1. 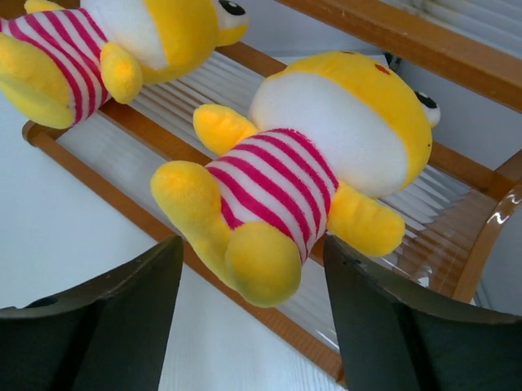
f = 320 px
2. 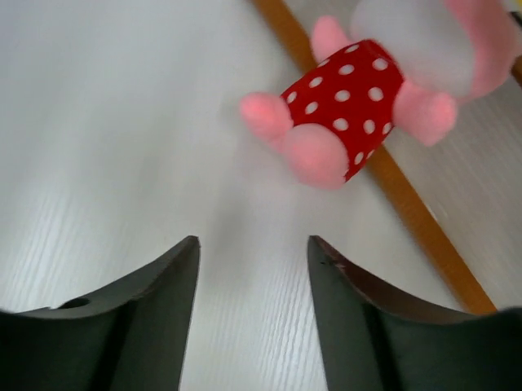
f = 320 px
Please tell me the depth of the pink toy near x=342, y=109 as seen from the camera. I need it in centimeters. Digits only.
19.8

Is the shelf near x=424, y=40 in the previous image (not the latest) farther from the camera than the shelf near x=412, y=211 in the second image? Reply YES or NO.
NO

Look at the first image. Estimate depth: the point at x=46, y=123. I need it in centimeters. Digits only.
23.1

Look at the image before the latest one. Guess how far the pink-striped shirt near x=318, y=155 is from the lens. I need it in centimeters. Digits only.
17.2

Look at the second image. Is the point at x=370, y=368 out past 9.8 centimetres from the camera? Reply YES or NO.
NO

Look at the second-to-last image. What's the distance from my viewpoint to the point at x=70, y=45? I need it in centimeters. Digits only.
20.9

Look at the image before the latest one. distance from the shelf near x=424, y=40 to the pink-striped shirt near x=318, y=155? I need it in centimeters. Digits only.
7.3

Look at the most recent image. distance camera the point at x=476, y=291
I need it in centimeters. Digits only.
24.4

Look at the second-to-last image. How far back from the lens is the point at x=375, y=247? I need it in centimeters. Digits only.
16.3

